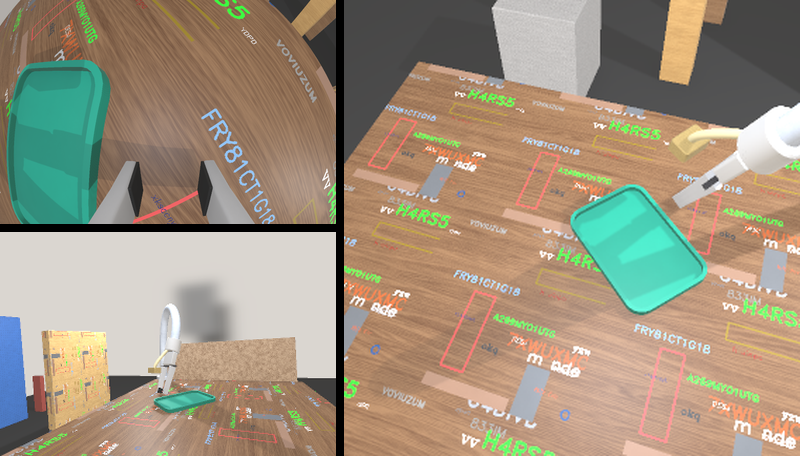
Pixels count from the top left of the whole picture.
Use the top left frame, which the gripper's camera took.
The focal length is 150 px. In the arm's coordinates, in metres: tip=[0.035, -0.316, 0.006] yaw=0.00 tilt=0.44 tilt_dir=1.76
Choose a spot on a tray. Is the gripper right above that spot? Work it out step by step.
Tray: pixel (56, 142)
Where the gripper would land: (171, 173)
Error right in the picture ~ -0.099 m
Error up in the picture ~ 0.018 m
Picture right, in the arm's axes = (cos(yaw), sin(yaw)) = (cos(0.00), sin(0.00)) = (1.000, 0.000)
Picture up, in the arm's axes = (-sin(yaw), cos(yaw)) = (0.000, 1.000)
Move = error right * picture right + error up * picture up = -0.099 * (1.000, 0.000) + 0.018 * (0.000, 1.000) = (-0.099, 0.018) m
New position = tip + move = (0.035, -0.316) + (-0.099, 0.018) = (-0.064, -0.298) m
Length of the move = sqrt((-0.099)**2 + 0.018**2) = 0.101 m
Lined up (within 0.02 m)? 0.101 >= 0.02, so no
